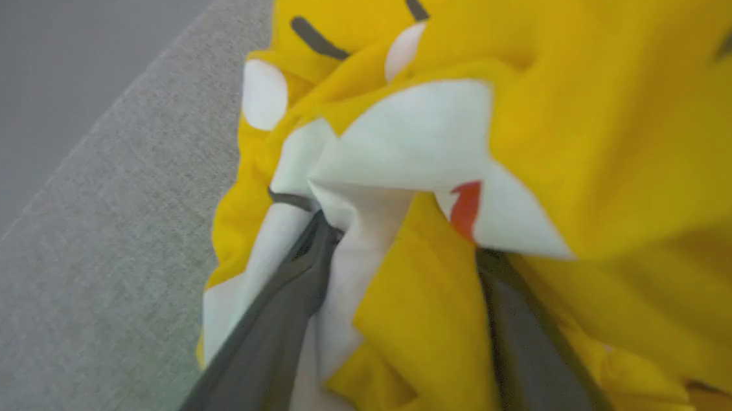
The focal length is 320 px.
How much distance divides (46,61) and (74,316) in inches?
25.83

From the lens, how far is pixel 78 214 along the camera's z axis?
115 millimetres

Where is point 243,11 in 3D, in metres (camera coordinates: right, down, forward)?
(-0.044, -0.071, 0.114)

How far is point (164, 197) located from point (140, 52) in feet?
1.805

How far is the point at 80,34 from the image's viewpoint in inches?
20.20

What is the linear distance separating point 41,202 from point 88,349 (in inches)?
2.31

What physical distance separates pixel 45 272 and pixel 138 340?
0.154 ft

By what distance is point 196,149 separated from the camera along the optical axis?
4.32 inches

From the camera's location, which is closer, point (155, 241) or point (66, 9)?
point (155, 241)

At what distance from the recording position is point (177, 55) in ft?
0.383

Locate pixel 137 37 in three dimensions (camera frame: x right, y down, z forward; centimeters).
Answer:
(-36.9, -27.3, 50.7)

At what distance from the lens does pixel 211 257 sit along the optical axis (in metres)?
0.106

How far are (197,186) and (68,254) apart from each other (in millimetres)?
54

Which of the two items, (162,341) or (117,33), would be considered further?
(117,33)

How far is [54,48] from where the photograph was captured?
51.6 centimetres

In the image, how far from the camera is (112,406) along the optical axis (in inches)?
4.08

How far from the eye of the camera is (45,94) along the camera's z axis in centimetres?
51.5

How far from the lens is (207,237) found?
107mm

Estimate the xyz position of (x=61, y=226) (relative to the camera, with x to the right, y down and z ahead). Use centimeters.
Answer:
(-11.0, 0.8, 11.6)

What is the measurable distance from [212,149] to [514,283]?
4.00 inches
